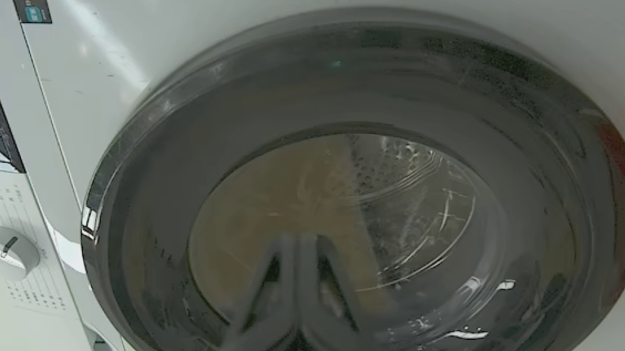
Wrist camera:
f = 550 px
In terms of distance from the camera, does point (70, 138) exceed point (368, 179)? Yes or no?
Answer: no
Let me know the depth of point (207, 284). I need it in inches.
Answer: around 21.5 inches
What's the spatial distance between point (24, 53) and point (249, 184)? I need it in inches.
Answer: around 8.0 inches
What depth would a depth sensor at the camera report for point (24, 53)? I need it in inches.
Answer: around 16.0 inches
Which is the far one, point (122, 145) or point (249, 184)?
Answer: point (249, 184)
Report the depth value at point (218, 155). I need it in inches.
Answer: around 16.7 inches
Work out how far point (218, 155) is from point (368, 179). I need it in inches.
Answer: around 6.3 inches
